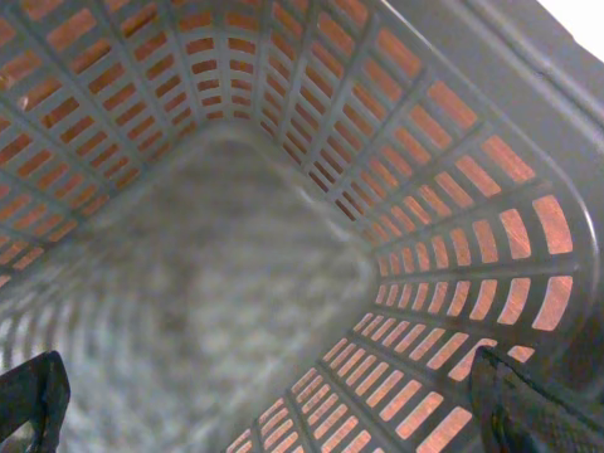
the grey plastic lattice basket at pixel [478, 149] relative offset (hand frame) (centimeters; use signs: + is left and up and forward)	(-9.7, +2.2, +11.5)
